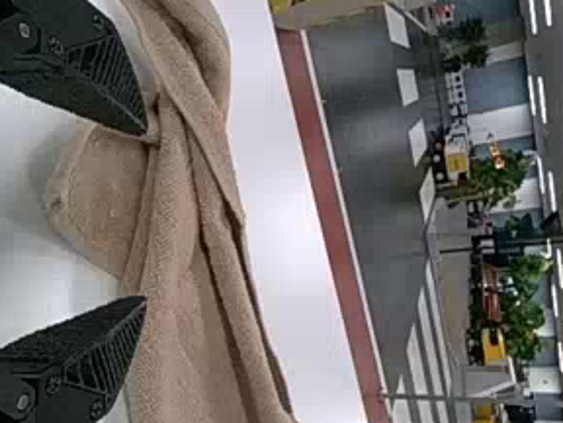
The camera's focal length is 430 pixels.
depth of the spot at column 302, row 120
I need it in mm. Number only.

2701

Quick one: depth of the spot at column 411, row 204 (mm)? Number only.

5718

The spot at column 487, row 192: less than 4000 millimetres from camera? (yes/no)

No

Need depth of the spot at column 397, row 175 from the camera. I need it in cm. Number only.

519.1

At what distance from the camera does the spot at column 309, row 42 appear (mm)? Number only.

3037

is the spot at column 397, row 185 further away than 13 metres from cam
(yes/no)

No

